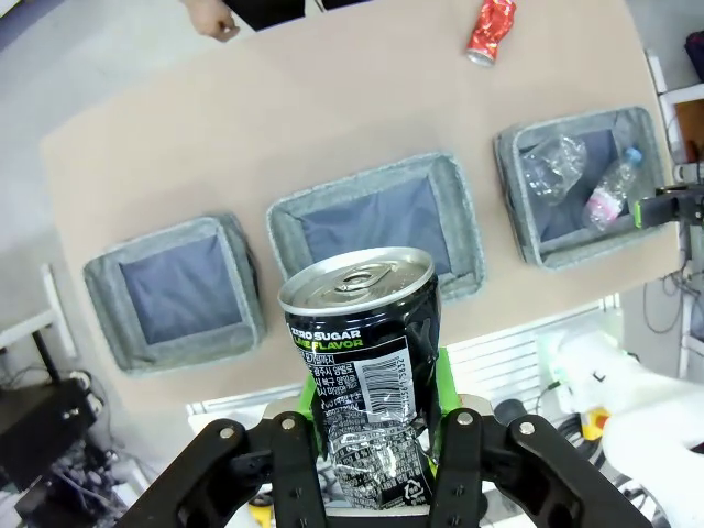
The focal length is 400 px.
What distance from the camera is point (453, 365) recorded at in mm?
834

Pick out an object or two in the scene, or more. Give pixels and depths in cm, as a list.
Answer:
- dark can (369, 331): 10.6 cm

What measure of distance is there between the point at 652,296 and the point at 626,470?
4.952 feet

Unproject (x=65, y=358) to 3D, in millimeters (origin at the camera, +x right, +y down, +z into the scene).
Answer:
(-1494, 449, 1624)

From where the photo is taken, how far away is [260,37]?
22.19 inches

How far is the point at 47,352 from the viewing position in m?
1.61

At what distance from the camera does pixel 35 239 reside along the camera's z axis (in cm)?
151.9

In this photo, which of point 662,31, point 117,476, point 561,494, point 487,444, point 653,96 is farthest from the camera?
point 117,476

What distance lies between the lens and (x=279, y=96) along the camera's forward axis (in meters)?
0.59

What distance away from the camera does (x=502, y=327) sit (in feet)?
2.17

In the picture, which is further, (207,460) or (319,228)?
(319,228)

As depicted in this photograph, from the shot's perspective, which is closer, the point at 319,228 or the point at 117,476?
the point at 319,228

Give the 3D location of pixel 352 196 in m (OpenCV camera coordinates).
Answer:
(-0.007, -0.114, 0.610)

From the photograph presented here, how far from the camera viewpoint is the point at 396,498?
0.392 ft

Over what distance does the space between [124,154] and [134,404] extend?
496 mm

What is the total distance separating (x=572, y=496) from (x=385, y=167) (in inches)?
19.47

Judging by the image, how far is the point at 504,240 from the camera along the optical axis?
63.1cm

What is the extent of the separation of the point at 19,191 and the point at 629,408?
8.008ft
